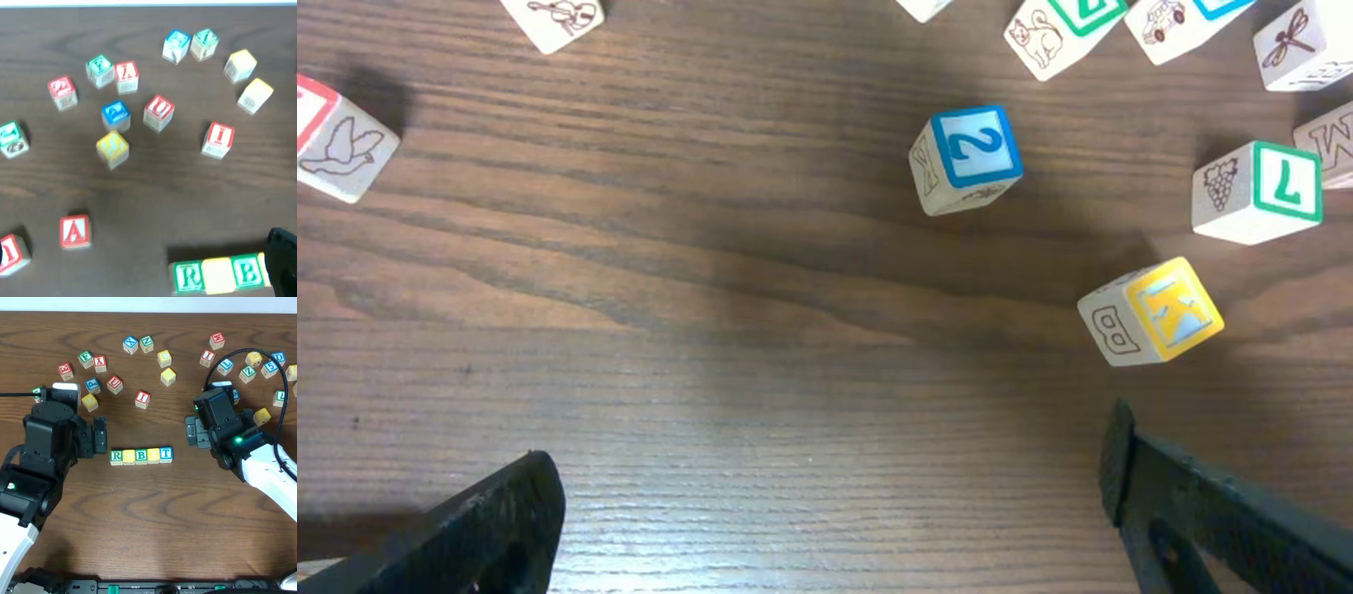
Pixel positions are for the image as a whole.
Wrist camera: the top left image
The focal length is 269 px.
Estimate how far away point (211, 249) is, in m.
0.308
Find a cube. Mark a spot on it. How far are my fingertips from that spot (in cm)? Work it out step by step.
Where the fingertips would meet: pixel (127, 244), depth ~ 9.5 cm
Cube: pixel (74, 232), depth ~ 28.4 cm
Forward = object depth - fingertip depth = 28.4 - 9.5 = 18.9 cm
Right of the fingertips ~ -5.8 cm
Down from the fingertips ~ 5.5 cm
Total distance = sqrt(forward**2 + right**2 + down**2) = sqrt(18.9**2 + (-5.8)**2 + 5.5**2) = 20.5 cm
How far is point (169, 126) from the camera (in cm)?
37.7
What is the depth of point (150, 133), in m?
0.372
